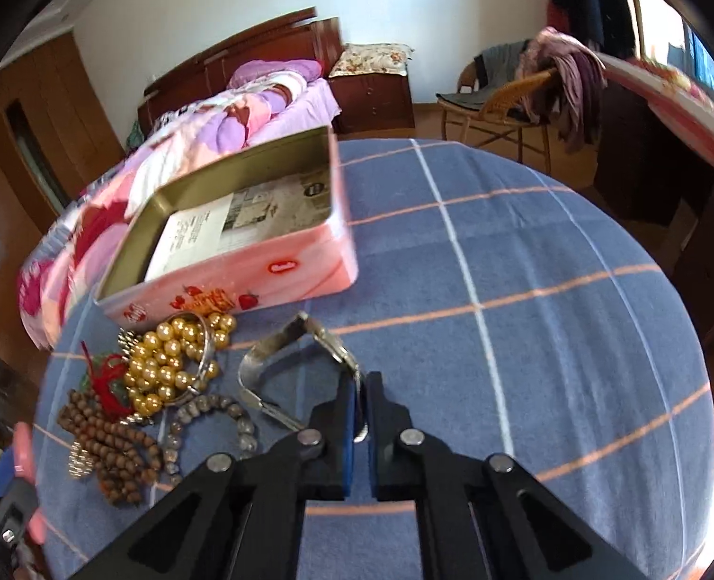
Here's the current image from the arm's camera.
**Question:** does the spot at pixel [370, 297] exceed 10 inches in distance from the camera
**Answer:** Nope.

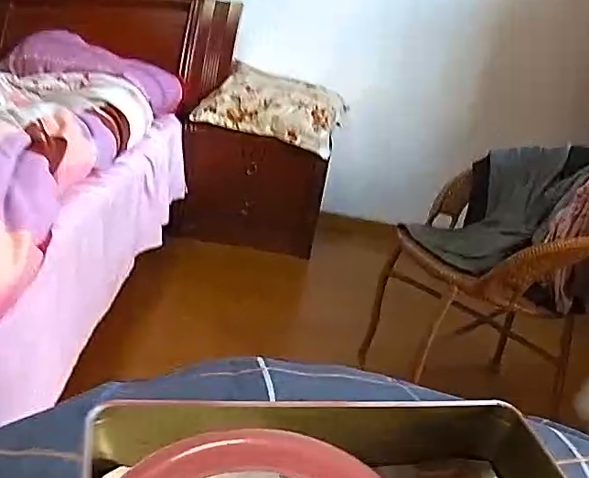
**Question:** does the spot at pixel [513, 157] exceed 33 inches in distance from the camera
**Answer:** Yep.

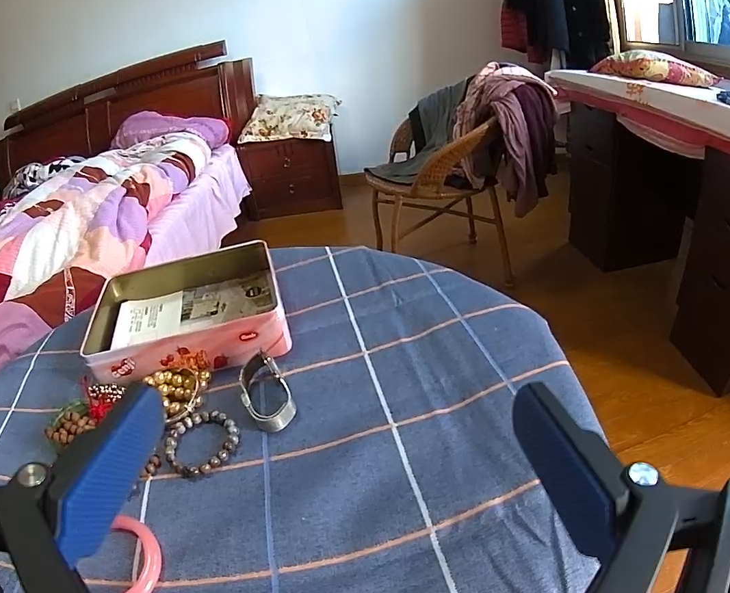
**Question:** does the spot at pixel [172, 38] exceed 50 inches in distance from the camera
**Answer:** Yep.

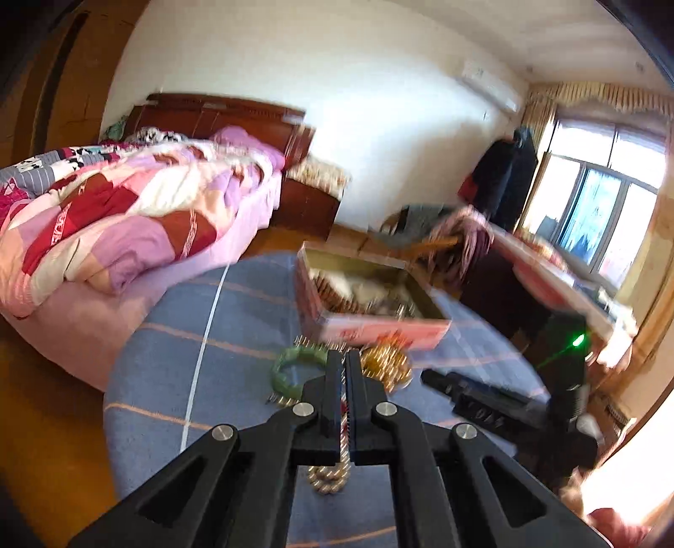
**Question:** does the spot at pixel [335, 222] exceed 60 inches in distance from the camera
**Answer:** Yep.

